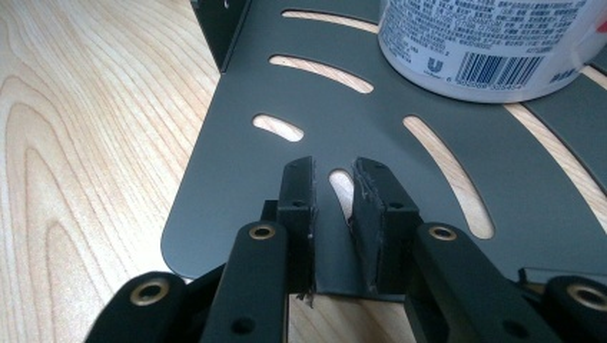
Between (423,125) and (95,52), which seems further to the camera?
(95,52)

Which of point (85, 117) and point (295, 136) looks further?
point (85, 117)

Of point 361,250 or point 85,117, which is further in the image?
point 85,117

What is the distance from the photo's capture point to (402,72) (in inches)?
5.44

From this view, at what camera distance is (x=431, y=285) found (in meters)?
0.06

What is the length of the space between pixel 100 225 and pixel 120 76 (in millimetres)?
88

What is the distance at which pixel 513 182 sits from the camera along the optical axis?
0.11 m

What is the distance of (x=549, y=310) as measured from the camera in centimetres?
5.3

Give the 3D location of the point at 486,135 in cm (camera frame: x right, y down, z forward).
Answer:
(7.2, -1.5, 12.1)

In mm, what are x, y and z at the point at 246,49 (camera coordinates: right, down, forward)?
(-29, -65, 164)

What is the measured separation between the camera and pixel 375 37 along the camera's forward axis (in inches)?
6.25

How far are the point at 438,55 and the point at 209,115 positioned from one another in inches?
3.91

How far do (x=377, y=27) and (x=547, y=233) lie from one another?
0.12 meters

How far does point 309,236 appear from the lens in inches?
2.77

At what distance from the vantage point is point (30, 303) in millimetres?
107

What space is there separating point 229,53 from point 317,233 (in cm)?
10.8

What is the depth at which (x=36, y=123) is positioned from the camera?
15.4 centimetres
